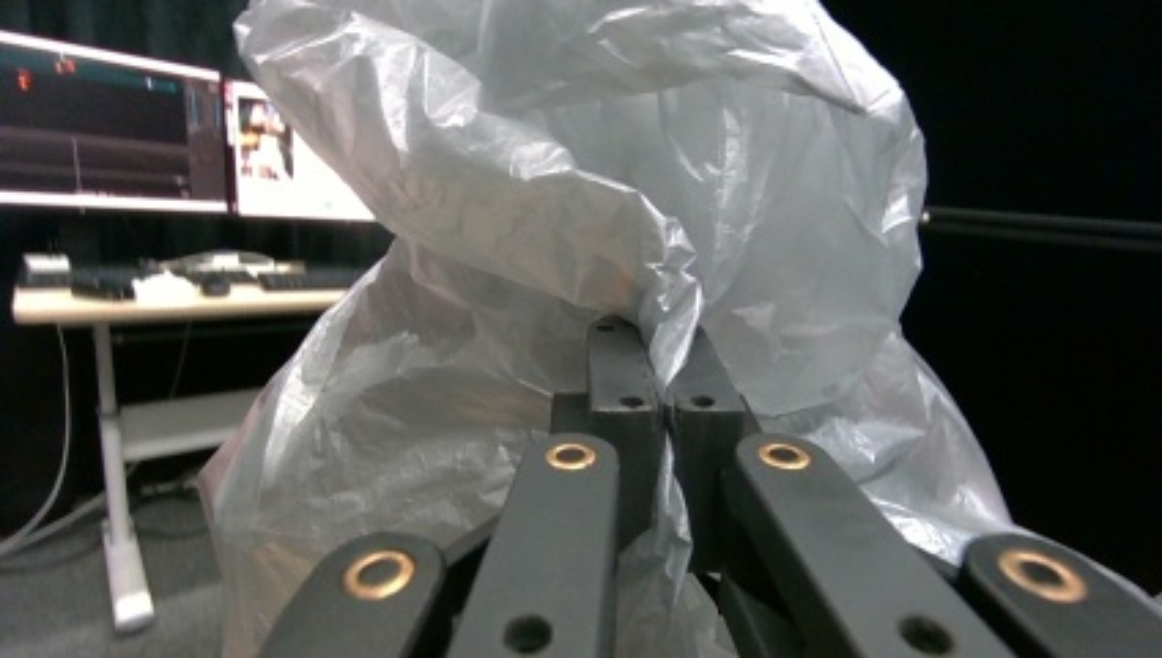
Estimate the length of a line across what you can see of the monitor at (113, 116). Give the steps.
Actual span ≈ 35.3 cm
Opposite edges: (110, 206), (116, 52)
Apparent span = √((116 − 110)² + (206 − 52)²) = 154 px
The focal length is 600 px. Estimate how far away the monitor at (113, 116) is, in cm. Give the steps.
Distance = focal length × actual span / apparent span = 600 × 35.3 / 154 = 137.5 cm
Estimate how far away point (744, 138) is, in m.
0.114
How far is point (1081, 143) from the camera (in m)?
0.848
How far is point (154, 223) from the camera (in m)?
1.650
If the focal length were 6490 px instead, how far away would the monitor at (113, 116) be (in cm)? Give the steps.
Distance = focal length × actual span / apparent span = 6490 × 35.3 / 154 = 1487.6 cm
